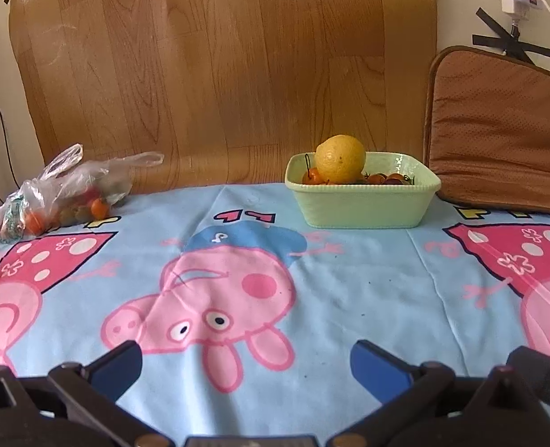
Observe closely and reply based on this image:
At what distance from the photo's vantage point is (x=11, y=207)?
42.2cm

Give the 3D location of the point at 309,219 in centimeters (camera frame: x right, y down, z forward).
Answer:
(3.8, -0.5, 36.5)

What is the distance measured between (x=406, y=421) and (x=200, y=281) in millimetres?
246

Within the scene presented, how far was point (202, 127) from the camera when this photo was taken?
21.41 inches

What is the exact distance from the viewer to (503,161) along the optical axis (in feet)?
1.59

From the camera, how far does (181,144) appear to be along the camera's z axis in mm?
563

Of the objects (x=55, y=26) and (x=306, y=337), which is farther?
(x=55, y=26)

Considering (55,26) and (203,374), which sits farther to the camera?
(55,26)

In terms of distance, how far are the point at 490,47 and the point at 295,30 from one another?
33.4 centimetres

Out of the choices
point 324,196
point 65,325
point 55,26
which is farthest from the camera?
point 55,26

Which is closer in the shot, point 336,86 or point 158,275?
point 158,275

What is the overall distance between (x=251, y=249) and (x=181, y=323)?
0.379 feet

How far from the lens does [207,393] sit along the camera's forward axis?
0.585ft

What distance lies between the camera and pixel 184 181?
1.834 feet

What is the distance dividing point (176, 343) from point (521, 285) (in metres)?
0.30

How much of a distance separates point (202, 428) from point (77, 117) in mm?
613

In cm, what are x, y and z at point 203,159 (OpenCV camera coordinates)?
(-12.3, -11.4, 57.0)

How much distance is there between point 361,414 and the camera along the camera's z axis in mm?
161

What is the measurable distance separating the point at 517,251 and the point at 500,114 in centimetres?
29.6

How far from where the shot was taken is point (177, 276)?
0.30m

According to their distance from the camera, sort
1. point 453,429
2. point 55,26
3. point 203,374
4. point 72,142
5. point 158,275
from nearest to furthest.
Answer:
point 453,429 → point 203,374 → point 158,275 → point 55,26 → point 72,142

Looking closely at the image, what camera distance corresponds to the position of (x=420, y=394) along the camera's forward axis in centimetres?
7.6

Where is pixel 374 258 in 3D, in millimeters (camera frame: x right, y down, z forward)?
(94, 31, 301)
